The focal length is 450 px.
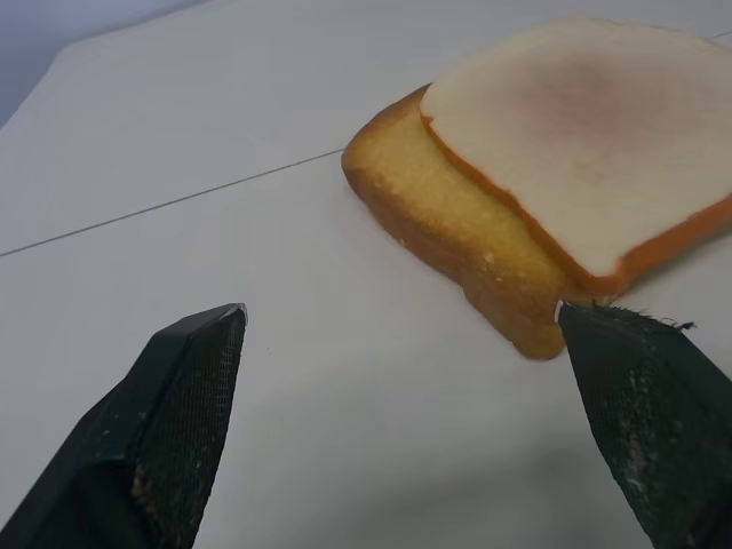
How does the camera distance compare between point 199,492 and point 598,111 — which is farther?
point 598,111

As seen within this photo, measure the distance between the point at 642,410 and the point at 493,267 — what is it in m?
0.066

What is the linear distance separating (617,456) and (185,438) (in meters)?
0.072

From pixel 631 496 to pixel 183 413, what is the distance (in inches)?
2.92

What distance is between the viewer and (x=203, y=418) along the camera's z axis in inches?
3.01

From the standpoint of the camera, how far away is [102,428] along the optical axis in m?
0.059

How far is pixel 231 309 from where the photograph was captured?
0.300 ft

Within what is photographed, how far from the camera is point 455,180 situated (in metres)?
0.157

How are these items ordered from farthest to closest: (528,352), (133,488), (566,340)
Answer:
1. (528,352)
2. (566,340)
3. (133,488)

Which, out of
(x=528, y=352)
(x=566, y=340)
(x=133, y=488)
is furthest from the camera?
(x=528, y=352)

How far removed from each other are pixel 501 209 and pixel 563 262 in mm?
28

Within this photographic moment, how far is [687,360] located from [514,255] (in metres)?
0.067

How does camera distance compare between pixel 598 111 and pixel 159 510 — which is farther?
pixel 598 111

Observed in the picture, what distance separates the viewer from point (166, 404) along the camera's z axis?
6.4 centimetres

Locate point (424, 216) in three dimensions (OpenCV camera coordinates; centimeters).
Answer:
(1.9, -2.1, 15.3)

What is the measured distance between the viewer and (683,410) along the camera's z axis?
0.203 feet

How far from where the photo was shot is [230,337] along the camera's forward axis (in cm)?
9.0

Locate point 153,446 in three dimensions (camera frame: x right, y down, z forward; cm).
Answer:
(-2.9, 2.3, 6.1)

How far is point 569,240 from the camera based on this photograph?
12.7 centimetres

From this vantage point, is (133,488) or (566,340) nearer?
(133,488)

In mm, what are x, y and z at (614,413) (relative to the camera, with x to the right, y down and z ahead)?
(43, 23, 78)

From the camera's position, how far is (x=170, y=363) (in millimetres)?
67

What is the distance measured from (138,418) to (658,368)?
0.074 m
